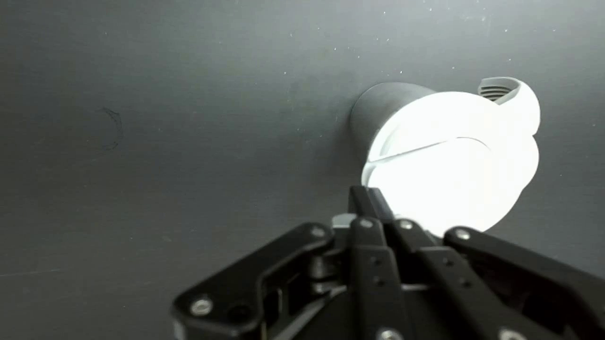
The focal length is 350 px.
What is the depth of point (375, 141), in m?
0.192
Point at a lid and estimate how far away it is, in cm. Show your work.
Location: (453, 170)
Edge pixels: (364, 162), (538, 153)
Apparent size = sqrt((538 - 364)^2 + (162 - 153)^2) = 174 px
True size: about 9.3 cm
Depth = focal length * true size / apparent size = 350 * 9.3 / 174 = 18.7 cm
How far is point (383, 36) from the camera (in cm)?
40.0
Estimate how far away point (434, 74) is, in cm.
40.6
